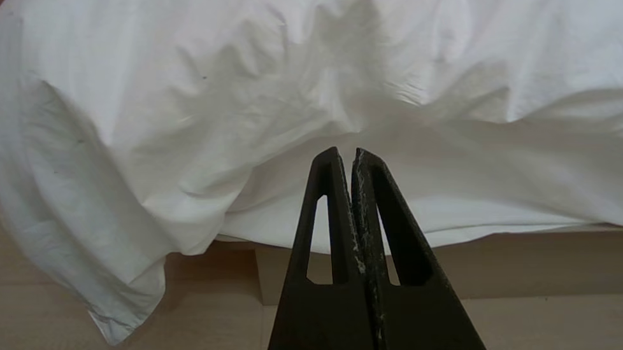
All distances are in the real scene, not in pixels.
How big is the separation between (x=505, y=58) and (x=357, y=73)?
0.121 meters

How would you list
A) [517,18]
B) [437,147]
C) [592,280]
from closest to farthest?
1. [517,18]
2. [437,147]
3. [592,280]

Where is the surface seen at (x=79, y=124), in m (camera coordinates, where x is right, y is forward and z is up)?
(-0.197, 0.353, 0.043)

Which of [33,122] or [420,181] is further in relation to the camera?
[420,181]

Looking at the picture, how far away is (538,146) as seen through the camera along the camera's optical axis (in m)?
0.439

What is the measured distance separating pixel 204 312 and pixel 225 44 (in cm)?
59.9

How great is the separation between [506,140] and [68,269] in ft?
1.780

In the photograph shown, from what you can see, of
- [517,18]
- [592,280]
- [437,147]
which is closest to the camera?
[517,18]

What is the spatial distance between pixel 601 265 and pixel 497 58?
63.0cm

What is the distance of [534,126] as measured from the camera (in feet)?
1.384

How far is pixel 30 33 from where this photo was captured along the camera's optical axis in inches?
14.43

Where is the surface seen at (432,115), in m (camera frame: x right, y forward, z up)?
(0.108, 0.365, 0.053)

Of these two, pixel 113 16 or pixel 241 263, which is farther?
pixel 241 263

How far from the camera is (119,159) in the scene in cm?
33.8

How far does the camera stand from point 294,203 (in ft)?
1.702

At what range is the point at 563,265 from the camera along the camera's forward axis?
2.440 ft

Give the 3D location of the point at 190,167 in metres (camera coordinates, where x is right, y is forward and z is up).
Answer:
(-0.110, 0.378, 0.007)

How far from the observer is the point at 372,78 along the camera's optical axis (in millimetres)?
349

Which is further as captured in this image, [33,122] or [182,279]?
[182,279]

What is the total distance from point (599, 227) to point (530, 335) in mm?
347

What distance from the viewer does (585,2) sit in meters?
0.336

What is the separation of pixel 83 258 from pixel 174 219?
0.214 meters

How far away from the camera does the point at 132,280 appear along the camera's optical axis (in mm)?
478
